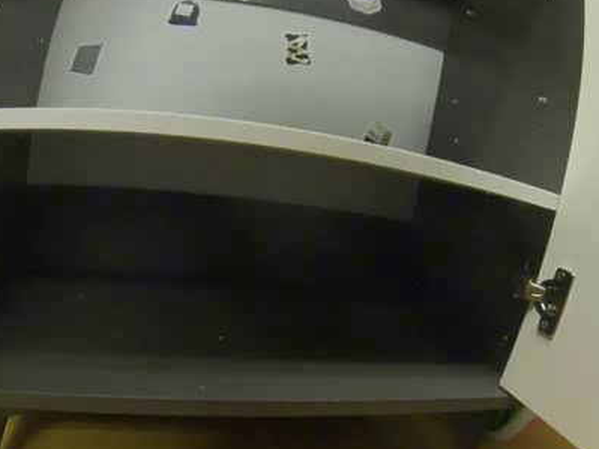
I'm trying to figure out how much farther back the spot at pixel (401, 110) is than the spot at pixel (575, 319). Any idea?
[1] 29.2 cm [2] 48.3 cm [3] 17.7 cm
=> 1
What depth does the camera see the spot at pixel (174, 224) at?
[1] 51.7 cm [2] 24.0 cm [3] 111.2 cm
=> 1
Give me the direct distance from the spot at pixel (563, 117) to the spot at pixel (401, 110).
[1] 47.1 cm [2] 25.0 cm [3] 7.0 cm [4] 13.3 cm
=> 2
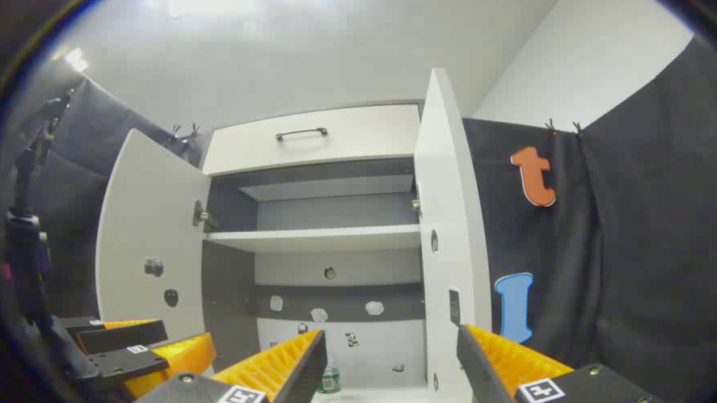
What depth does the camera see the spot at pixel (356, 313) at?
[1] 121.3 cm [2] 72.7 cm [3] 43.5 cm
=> 2
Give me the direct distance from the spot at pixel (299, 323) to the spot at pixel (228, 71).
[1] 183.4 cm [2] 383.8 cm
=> 1
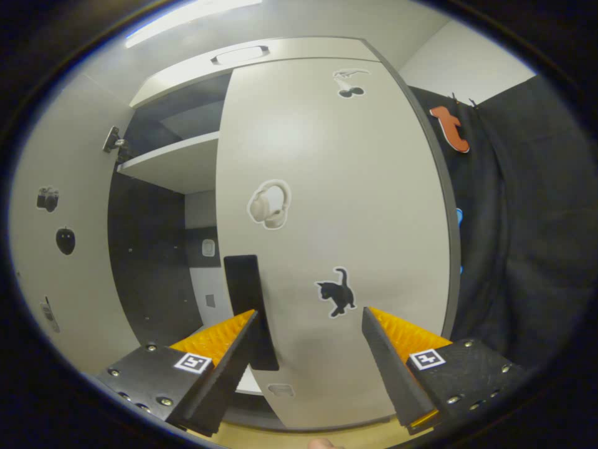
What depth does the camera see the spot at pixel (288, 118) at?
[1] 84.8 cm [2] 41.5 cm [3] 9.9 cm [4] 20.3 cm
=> 4
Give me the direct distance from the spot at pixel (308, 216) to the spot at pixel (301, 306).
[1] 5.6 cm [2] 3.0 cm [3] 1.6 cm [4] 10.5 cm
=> 4
